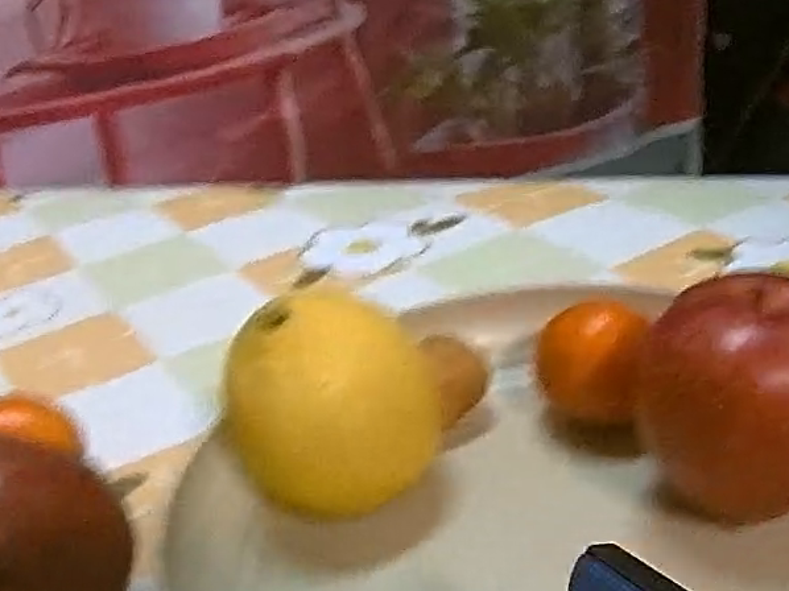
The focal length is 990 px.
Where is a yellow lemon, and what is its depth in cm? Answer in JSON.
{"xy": [330, 405], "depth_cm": 23.5}
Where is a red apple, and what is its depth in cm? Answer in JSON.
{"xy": [756, 392], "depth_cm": 19.7}
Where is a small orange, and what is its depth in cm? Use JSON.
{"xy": [591, 359], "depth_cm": 25.7}
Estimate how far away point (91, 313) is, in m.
0.416
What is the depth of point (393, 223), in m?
0.444
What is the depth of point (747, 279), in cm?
21.9
